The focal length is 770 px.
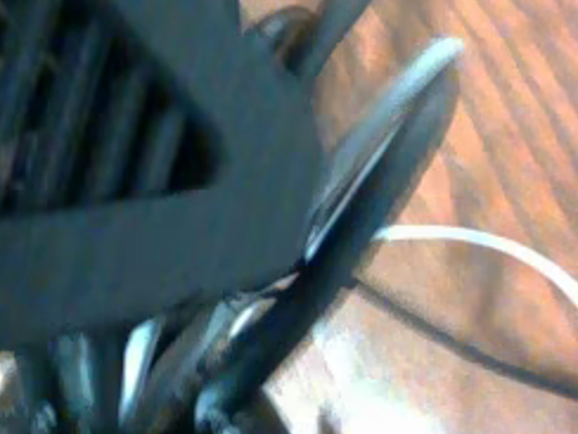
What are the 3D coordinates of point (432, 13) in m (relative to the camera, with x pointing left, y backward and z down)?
(-0.057, -0.331, -0.084)

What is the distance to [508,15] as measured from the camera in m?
0.322

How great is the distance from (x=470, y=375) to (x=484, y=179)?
71mm

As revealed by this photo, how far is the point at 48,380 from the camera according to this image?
0.277 ft

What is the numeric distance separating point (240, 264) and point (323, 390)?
9.26 inches

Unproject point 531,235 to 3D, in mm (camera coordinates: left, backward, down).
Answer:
(-82, -296, 6)

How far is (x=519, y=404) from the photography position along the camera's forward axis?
281mm

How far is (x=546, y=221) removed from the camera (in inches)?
11.64

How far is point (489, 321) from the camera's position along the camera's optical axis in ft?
0.953

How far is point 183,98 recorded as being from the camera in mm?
64

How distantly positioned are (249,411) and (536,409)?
0.716 feet

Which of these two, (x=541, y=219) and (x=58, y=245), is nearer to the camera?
(x=58, y=245)

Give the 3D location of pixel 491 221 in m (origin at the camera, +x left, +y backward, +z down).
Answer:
(-0.070, -0.300, 0.001)

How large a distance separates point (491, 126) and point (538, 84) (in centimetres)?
2.3

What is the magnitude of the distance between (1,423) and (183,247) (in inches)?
1.16

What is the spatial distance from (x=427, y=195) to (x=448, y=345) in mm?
56

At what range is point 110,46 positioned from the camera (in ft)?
0.198

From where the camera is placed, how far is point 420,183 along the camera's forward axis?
0.311 meters

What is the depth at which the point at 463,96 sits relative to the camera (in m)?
0.317
